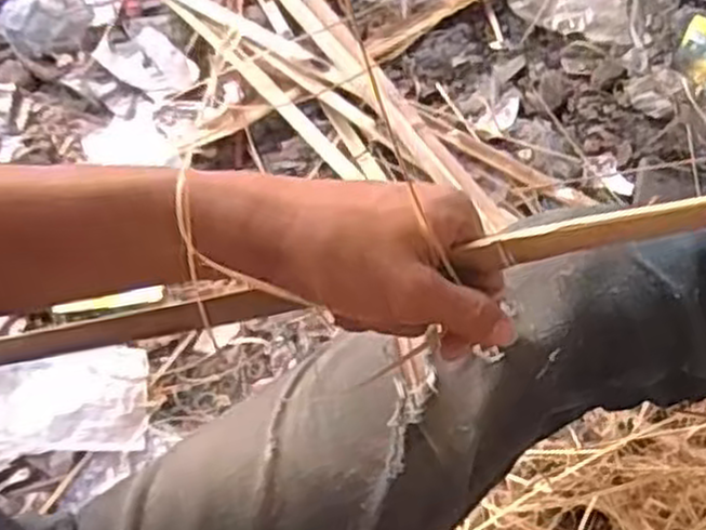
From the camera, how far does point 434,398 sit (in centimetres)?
49.5

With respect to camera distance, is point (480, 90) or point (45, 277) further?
point (480, 90)

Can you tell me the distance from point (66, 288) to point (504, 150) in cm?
62.5

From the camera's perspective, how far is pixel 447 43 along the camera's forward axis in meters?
1.028

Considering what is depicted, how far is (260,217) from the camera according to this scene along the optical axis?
14.72 inches

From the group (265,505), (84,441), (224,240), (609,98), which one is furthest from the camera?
(609,98)

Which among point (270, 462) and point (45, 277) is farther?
point (270, 462)

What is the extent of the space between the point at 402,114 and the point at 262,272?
620 millimetres

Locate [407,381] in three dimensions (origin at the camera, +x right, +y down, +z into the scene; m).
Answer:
(0.032, 0.068, 0.494)

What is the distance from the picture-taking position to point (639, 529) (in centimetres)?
71.2

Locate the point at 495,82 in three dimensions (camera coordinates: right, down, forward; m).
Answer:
(0.168, -0.212, 1.002)

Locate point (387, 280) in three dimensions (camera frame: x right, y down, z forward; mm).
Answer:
(16, 7, 374)

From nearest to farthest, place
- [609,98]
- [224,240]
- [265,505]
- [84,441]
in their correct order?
[224,240], [265,505], [84,441], [609,98]

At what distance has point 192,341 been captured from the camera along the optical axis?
902 millimetres

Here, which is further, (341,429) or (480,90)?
(480,90)

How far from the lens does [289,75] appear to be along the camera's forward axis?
100.5 cm

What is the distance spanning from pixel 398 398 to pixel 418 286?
13.2 cm

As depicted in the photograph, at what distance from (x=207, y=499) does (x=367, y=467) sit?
89 mm

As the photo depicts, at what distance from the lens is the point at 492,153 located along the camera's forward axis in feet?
3.103

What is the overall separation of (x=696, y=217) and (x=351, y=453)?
238mm

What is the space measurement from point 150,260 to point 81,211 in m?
0.035

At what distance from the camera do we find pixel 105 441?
32.86 inches

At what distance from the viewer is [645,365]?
52.3cm
